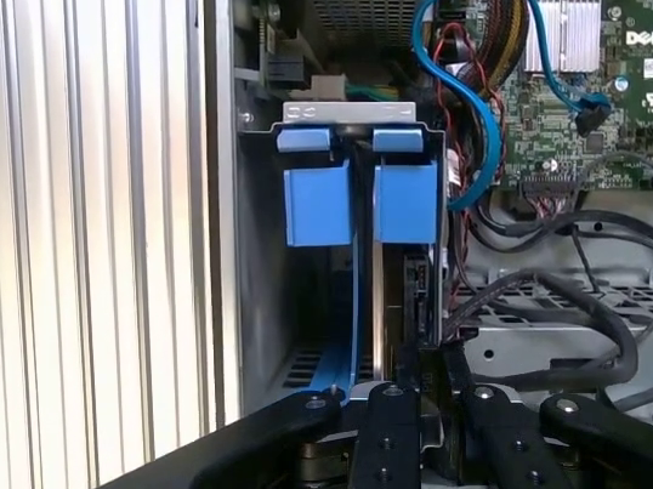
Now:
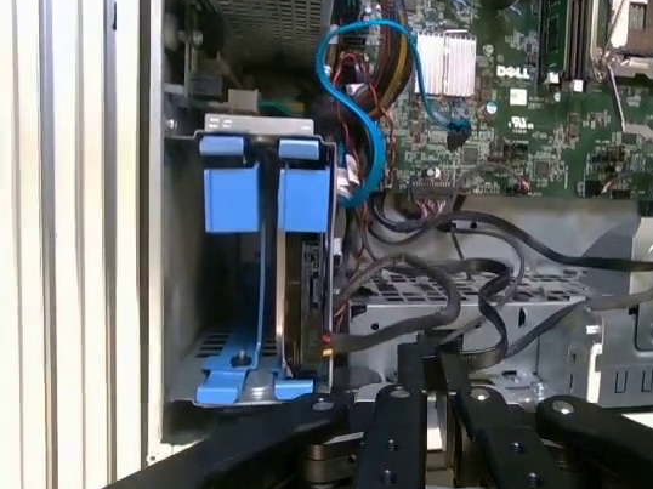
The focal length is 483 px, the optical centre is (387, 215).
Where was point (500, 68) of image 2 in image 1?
[631, 34]
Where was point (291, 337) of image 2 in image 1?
[393, 375]
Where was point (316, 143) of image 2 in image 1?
[419, 132]
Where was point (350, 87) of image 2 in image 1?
[450, 68]
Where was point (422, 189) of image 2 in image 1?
[537, 186]
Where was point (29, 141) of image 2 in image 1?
[117, 148]
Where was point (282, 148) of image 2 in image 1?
[376, 140]
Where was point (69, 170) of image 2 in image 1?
[155, 177]
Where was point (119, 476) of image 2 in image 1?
out of view
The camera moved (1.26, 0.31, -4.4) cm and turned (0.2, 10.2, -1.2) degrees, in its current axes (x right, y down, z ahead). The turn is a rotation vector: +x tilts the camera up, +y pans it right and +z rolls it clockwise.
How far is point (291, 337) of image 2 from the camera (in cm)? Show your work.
Same point in image 1: (393, 375)
Lens distortion: small
Corrected for the turn = (393, 375) rotated by (-0.2, -10.2, 1.2) degrees = (303, 378)
Disparity in y = 378 - 337 = 41 px
Pixels from centre = 378 - 215 = 163 px
Depth = (focal length * move down - pixels from centre * move ahead) / disparity = (483 * 0.31 - 163 * (-4.4)) / 41 = (149.73 - (-717.2)) / 41 = 866.93 / 41 = 21.1 cm
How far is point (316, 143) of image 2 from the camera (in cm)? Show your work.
Same point in image 1: (419, 132)
Lens distortion: small
Corrected for the turn = (419, 132) rotated by (-0.2, -10.2, 1.2) degrees = (334, 133)
Disparity in x = 334 - 316 = 18 px
Pixels from centre = 334 - 387 = -53 px
Depth = (focal length * move right - pixels from centre * move ahead) / disparity = (483 * 1.26 - (-53) * (-4.4)) / 18 = (608.58 - 233.2) / 18 = 375.38 / 18 = 20.9 cm
